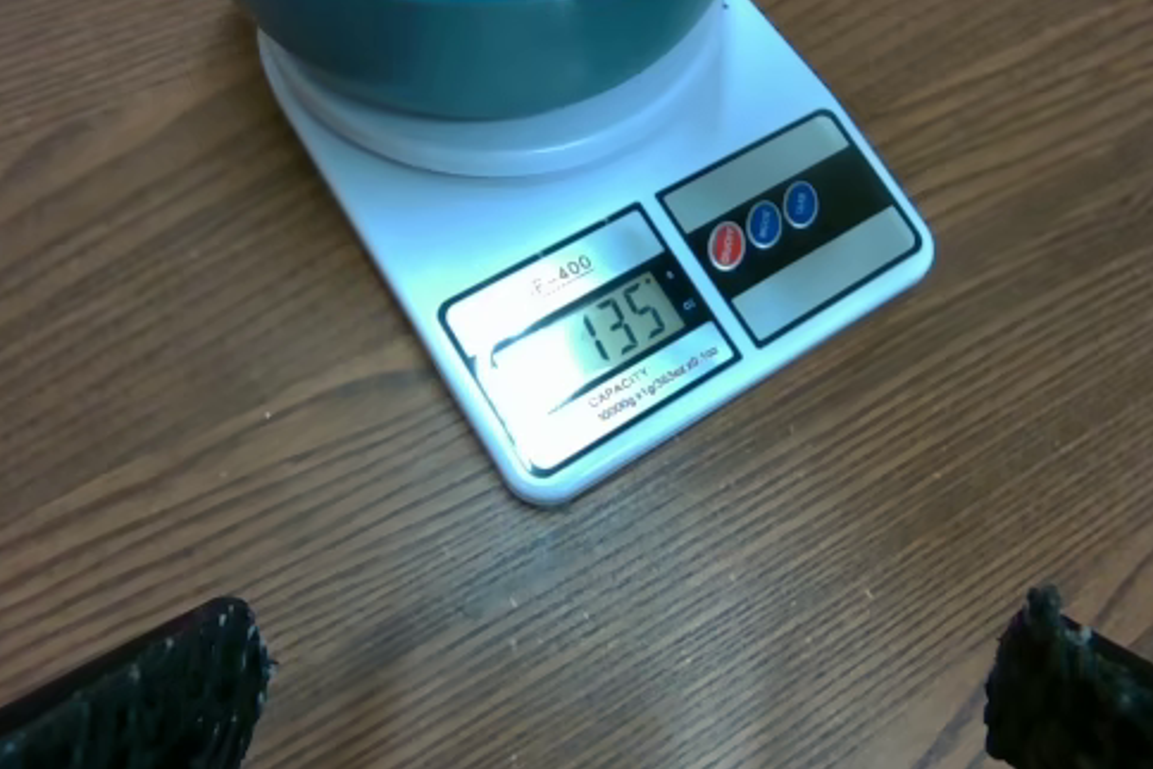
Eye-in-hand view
The blue bowl @ (437, 51), as compared with the white scale @ (632, 241), is found further to the left in the image.
the on-screen vertical direction for getting the blue bowl @ (437, 51) to the white scale @ (632, 241) is down
The display is the target; the vertical direction the blue bowl @ (437, 51) needs to travel in the image is down.
